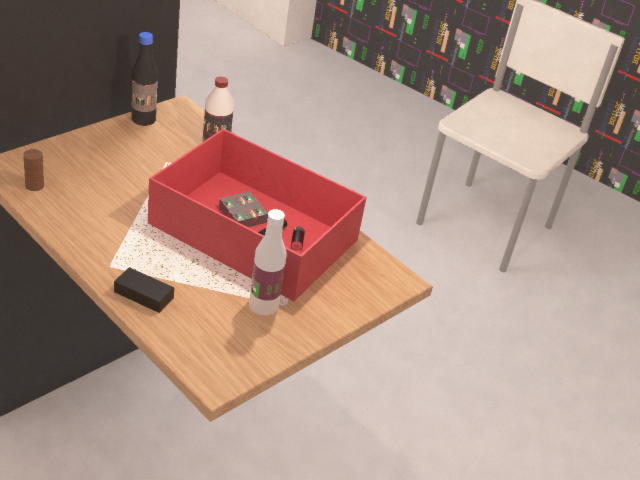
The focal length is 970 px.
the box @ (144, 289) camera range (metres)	1.88
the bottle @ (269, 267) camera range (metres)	1.84
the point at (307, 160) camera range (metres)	4.02
